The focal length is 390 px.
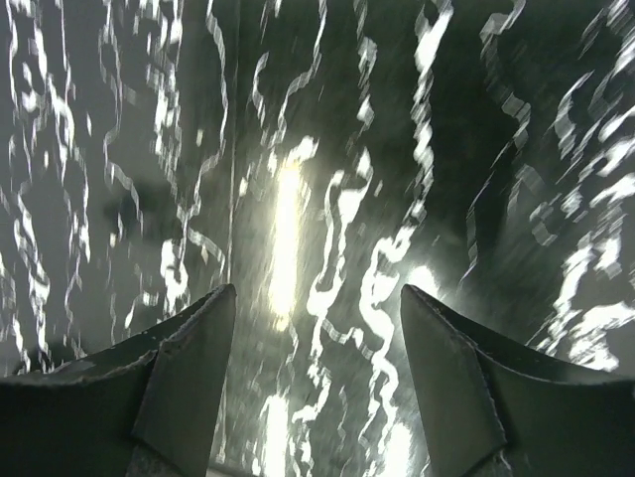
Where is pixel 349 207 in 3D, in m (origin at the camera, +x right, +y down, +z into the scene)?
(0.019, -0.024, 0.264)

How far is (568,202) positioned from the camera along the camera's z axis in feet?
0.737

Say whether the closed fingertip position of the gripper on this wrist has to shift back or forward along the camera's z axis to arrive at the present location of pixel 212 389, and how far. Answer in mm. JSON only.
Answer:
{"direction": "back", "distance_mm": 32}

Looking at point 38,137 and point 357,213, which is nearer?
point 357,213

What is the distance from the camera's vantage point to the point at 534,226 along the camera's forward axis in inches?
9.18

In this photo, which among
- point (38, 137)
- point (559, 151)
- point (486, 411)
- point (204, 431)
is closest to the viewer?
point (486, 411)

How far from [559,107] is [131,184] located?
0.303 m

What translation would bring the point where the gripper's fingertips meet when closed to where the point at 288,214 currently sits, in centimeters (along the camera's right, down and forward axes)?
(-2.2, -4.0, 12.9)

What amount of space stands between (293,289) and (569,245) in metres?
0.183

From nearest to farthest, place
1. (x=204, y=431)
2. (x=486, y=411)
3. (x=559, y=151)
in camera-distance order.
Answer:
(x=486, y=411) → (x=204, y=431) → (x=559, y=151)

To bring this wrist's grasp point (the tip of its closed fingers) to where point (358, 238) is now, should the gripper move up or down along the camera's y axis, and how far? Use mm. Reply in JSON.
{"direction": "up", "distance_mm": 22}

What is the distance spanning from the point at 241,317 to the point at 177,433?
22.6 cm

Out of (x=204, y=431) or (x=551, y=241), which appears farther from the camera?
(x=551, y=241)

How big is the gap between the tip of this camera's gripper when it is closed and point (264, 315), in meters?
0.166

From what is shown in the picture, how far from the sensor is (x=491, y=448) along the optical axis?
71 millimetres

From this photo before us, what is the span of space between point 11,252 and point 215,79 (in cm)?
27.8

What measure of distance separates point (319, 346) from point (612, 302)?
193 millimetres

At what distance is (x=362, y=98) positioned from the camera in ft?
0.800

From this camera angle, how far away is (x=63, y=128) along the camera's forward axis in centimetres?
31.8

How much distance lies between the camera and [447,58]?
225 mm

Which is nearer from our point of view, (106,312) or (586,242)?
(586,242)

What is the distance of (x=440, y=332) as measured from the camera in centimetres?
10.0

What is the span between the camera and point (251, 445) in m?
0.343

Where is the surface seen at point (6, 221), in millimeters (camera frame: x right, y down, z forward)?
(-298, -20, 363)

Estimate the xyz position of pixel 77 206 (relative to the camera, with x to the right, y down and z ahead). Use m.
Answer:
(-0.211, -0.032, 0.333)

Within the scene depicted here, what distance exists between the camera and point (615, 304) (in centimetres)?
23.1

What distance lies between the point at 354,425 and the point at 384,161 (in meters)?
0.205
